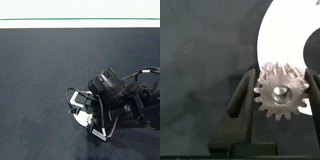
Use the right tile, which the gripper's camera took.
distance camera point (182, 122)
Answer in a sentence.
Point (182, 122) has a depth from the camera of 200 millimeters.
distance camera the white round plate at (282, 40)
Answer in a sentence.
The white round plate at (282, 40) has a depth from the camera of 131 millimeters.
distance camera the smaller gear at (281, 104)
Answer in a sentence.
The smaller gear at (281, 104) has a depth from the camera of 103 millimeters.
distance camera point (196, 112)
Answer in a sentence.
Point (196, 112) has a depth from the camera of 190 millimeters.
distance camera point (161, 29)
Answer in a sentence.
Point (161, 29) has a depth from the camera of 166 millimeters.
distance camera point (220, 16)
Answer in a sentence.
Point (220, 16) has a depth from the camera of 145 millimeters.
